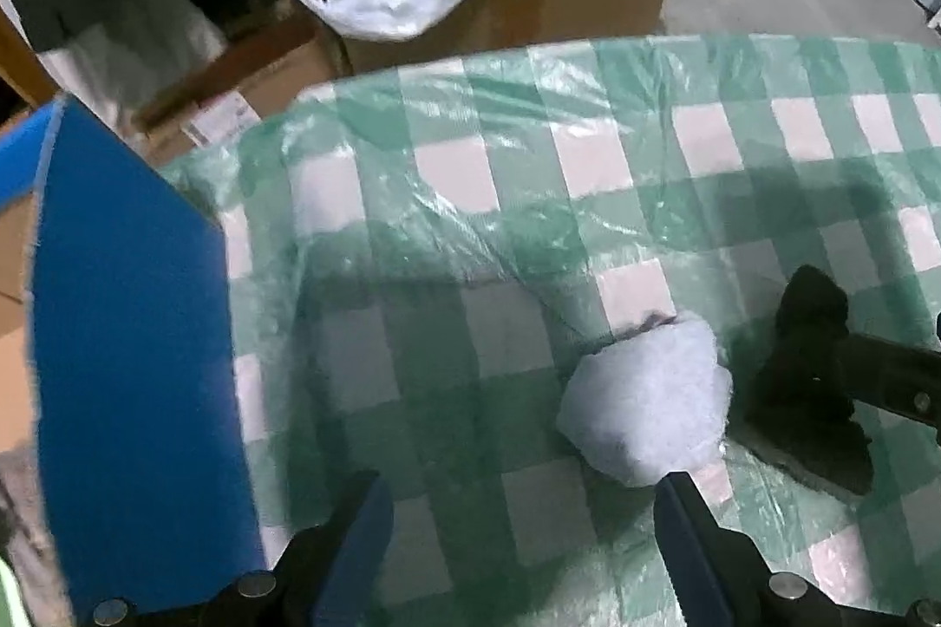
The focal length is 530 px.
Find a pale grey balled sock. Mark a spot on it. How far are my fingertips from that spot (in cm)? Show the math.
Where the fingertips would meet: pixel (518, 479), depth ≈ 13.1 cm
Pale grey balled sock: pixel (645, 408), depth ≈ 15.9 cm
Ahead = object depth - fingertip depth = 15.9 - 13.1 = 2.8 cm
Right of the fingertips ≈ 3.9 cm
Down from the fingertips ≈ -1.4 cm
Straight-line distance = √(ahead² + right² + down²) = √(2.8² + 3.9² + (-1.4)²) = 5.0 cm
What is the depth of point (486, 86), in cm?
21.2
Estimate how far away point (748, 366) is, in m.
0.21
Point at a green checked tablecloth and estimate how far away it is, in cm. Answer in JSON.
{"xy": [524, 209], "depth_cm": 21.0}
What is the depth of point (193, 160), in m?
0.21
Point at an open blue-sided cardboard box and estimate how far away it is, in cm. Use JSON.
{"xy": [125, 382], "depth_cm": 11.5}
